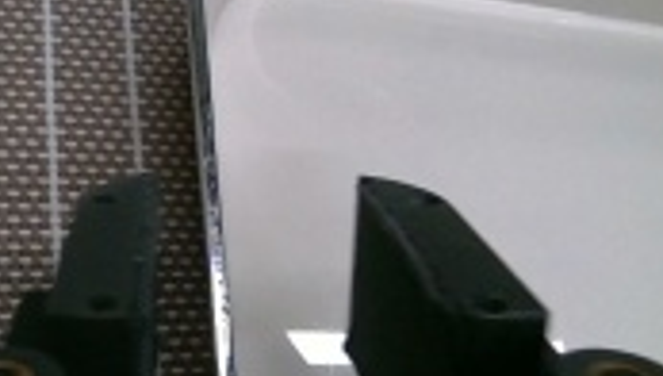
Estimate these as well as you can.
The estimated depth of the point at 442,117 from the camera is 15.0 cm.
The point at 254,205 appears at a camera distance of 12.6 cm.
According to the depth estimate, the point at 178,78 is 13.0 cm from the camera.
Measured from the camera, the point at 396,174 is 14.1 cm away.
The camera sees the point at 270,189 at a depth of 12.9 cm.
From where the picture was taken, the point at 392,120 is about 14.5 cm away.
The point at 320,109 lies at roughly 13.9 cm from the camera.
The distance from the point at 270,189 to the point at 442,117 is 3.8 cm.
